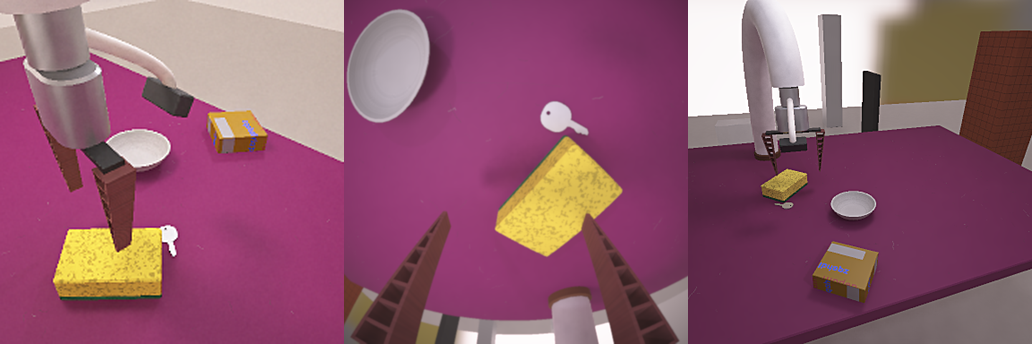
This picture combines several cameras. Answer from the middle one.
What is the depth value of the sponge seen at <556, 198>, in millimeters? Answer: 149 mm
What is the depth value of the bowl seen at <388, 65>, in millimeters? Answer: 128 mm
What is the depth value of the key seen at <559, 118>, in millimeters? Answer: 152 mm
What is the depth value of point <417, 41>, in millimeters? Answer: 117 mm
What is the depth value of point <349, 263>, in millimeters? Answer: 327 mm
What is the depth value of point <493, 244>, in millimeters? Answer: 225 mm
